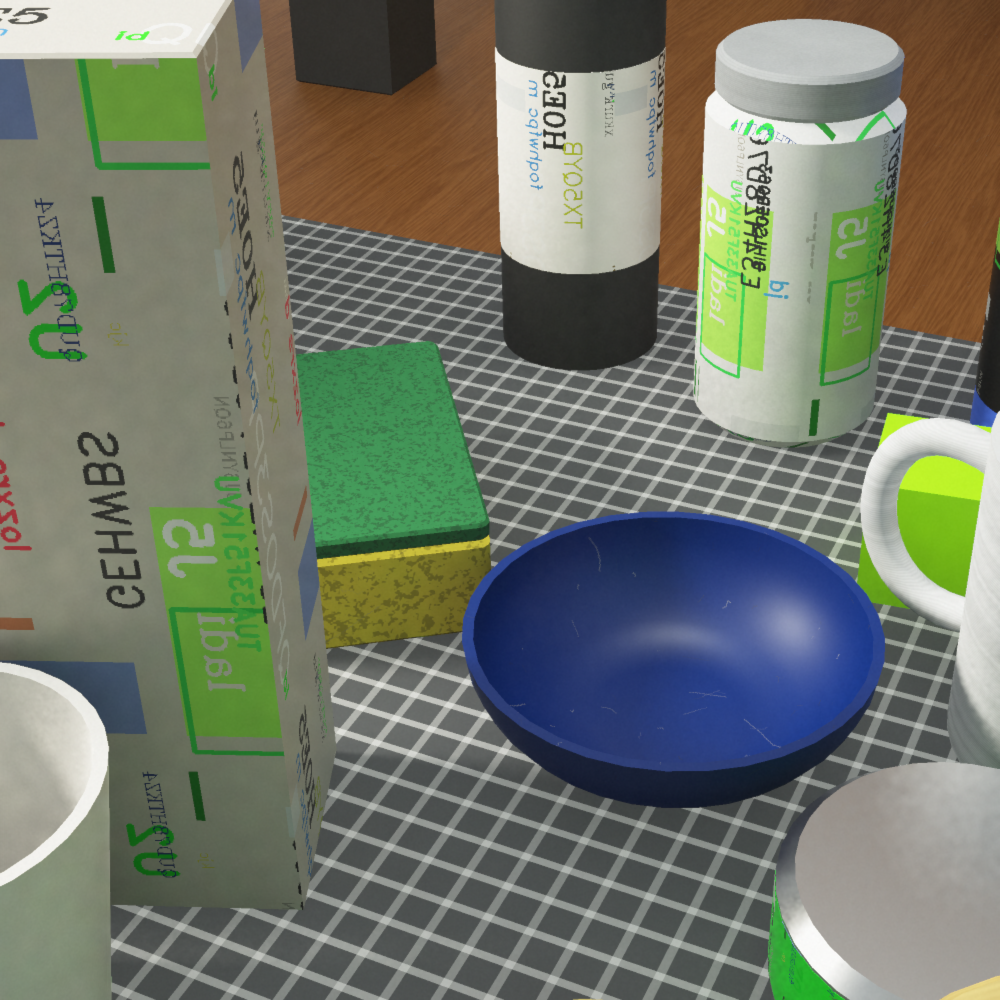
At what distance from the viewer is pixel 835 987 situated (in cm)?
35.3

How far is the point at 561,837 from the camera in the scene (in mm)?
435

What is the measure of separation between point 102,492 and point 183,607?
3.2cm

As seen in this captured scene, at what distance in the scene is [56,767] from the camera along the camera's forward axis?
14.64 inches

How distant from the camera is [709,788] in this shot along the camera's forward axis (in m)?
0.409

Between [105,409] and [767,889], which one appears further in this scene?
[767,889]

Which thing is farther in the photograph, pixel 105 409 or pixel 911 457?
pixel 911 457

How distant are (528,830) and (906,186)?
2.212 m

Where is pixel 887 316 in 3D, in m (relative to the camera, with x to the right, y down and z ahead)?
(0.492, -0.233, 2.157)

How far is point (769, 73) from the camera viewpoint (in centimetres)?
51.9

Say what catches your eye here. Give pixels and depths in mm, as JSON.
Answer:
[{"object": "bowl", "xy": [672, 656], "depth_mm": 489}, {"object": "mug", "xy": [929, 599], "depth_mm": 473}]

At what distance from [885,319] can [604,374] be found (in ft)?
5.216

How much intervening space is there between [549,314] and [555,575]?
16.6 centimetres

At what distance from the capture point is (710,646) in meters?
0.490

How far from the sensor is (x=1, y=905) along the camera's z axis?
0.318 metres

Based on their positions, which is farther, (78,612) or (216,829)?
(216,829)

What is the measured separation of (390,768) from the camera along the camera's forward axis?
0.458 m

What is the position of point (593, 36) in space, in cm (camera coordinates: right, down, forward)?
(3.1, -15.5, 56.9)
